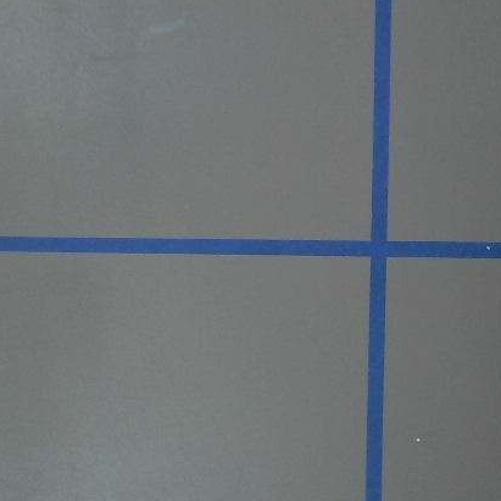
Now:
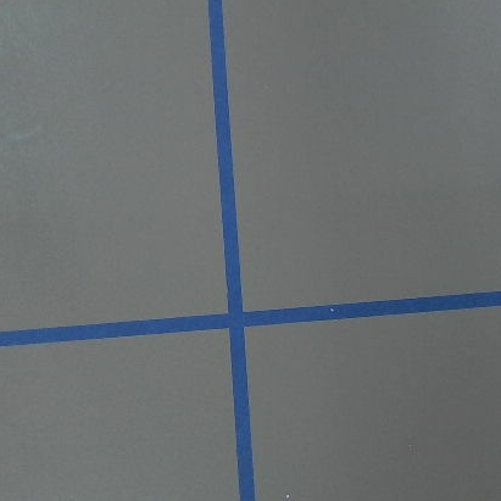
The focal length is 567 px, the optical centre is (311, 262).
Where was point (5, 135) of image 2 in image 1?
[145, 28]
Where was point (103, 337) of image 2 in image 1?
[236, 253]
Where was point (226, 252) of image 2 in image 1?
[374, 174]
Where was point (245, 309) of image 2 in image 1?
[390, 237]
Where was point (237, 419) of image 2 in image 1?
[371, 354]
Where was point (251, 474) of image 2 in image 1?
[381, 413]
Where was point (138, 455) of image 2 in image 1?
[265, 378]
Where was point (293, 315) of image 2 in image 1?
[442, 249]
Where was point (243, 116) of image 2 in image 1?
[406, 18]
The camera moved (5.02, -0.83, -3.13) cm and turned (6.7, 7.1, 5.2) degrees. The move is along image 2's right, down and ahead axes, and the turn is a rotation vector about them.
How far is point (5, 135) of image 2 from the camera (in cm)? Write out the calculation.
Match in image 1: (145, 28)
Lens distortion: small
With the camera's turn undone = (145, 28) rotated by (-6.7, -7.1, -5.2) degrees = (56, 112)
Shift in x = 56 - 5 = 51 px
Pixels from centre = 56 - 311 = -255 px
Depth = (focal length × move right - pixels from centre × move ahead) / shift = (567 × 5.02 - (-255) × (-3.13)) / 51 = (2846.34 - 798.15) / 51 = 2048.19 / 51 = 40.2 cm
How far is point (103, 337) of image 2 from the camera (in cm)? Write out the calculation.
Match in image 1: (236, 253)
Lens distortion: small
With the camera's turn undone = (236, 253) rotated by (-6.7, -7.1, -5.2) degrees = (165, 330)
Shift in x = 165 - 103 = 62 px
Pixels from centre = 165 - 311 = -146 px
Depth = (focal length × move right - pixels from centre × move ahead) / shift = (567 × 5.02 - (-146) × (-3.13)) / 62 = (2846.34 - 456.98) / 62 = 2389.36 / 62 = 38.5 cm
